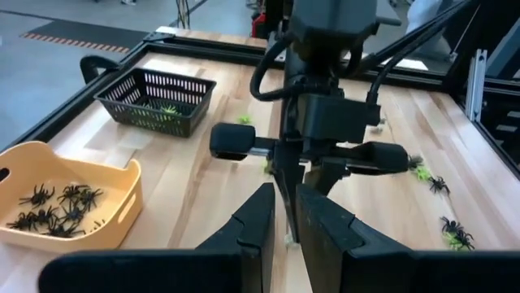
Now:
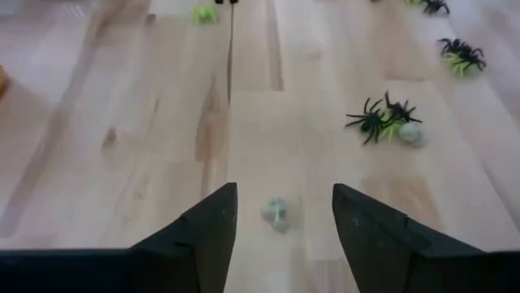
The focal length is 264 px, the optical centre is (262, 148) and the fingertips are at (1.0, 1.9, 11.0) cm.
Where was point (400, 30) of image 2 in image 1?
[412, 203]
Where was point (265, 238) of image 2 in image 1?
out of view
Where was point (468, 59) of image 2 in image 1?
[461, 242]
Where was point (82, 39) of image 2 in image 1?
[187, 180]
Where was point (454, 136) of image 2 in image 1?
out of view
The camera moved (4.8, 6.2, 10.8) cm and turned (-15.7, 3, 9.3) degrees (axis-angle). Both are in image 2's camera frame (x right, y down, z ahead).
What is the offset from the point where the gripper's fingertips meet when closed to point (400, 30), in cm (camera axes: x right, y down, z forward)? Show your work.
Match in image 1: (412, 203)
Lens distortion: small
Corrected for the turn = (412, 203) rotated by (15.7, -3, -9.3) degrees = (394, 107)
Shift in y = 107 − 30 = 77 px
Pixels from centre = 107 − 148 = -41 px
Depth = (focal length × move down − pixels from centre × move ahead) / shift = (264 × 6.2 − (-41) × 10.8) / 77 = (1636.8 − (-442.8)) / 77 = 2079.6 / 77 = 27.0 cm
Right of the camera ≈ 14.4 cm
Down from the camera ≈ -12.2 cm
Offset = (right, down, depth) − fingertips = (14.4, -12.2, 27.0) − (1.0, 1.9, 11.0) = (13.4, -14.1, 16.0) cm
Would the fingertips close on that exact spot? no
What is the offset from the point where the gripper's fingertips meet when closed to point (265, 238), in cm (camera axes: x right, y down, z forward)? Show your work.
Match in image 1: out of view, so can't triangulate
Depth ≈ 15.0 cm
Right of the camera = (x − centre x) × depth / focal length = (265 − 262) × 15.0 / 264 = 0.2 cm
Down from the camera = (y − centre y) × depth / focal length = (238 − 148) × 15.0 / 264 = 5.1 cm
Offset = (right, down, depth) − fingertips = (0.2, 5.1, 15.0) − (1.0, 1.9, 11.0) = (-0.8, 3.2, 4.0) cm
Would the fingertips close on that exact spot? no
